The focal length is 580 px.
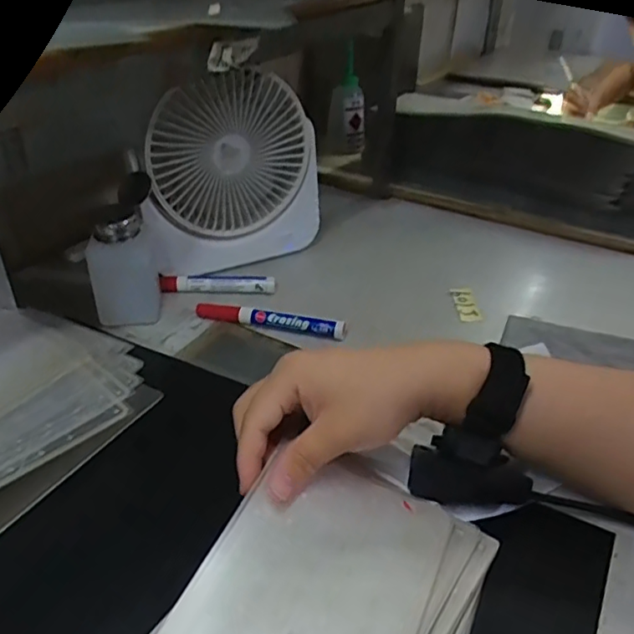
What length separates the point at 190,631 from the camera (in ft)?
0.938

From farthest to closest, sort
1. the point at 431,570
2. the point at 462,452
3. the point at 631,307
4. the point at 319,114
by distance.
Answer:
the point at 319,114, the point at 631,307, the point at 462,452, the point at 431,570

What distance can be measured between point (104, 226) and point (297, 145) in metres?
0.218

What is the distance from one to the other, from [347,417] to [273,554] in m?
0.086

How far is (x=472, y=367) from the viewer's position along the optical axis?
34.9cm

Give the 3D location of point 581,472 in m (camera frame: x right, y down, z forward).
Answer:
(0.164, 0.097, 0.359)

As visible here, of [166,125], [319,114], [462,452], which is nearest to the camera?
[462,452]

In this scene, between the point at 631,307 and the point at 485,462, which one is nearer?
the point at 485,462

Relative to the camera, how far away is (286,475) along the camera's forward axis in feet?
1.132

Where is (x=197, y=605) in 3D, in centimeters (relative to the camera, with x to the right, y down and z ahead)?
(-6.1, 14.7, 29.6)

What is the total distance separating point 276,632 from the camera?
29.1cm

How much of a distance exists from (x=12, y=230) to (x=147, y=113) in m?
0.235

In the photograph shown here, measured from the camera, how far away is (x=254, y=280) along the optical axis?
0.587 meters

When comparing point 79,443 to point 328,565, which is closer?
point 328,565

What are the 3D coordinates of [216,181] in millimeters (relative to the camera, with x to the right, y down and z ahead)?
(-100, -134, 577)

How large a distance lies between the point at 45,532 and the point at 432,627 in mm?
250

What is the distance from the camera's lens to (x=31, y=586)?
0.357 metres

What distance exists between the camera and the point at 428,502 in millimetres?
356

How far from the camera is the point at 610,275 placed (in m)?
0.659

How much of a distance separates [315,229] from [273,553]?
16.04 inches

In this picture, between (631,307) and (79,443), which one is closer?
(79,443)

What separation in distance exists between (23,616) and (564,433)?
0.346 metres

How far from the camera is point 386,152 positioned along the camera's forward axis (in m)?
0.797
